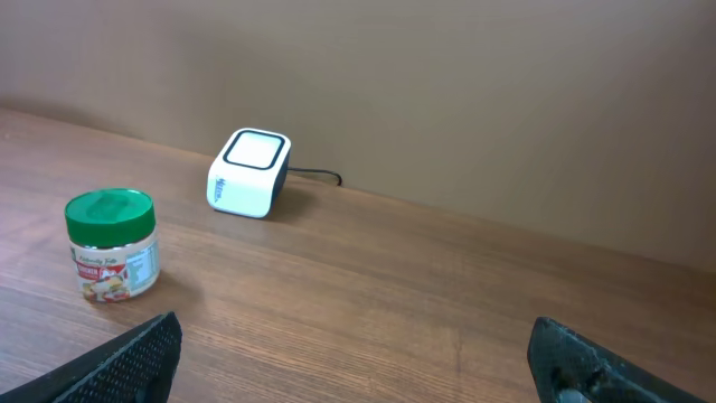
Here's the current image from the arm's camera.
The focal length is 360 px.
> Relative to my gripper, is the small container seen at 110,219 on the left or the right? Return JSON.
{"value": "left"}
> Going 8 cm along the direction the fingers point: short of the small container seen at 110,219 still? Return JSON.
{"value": true}
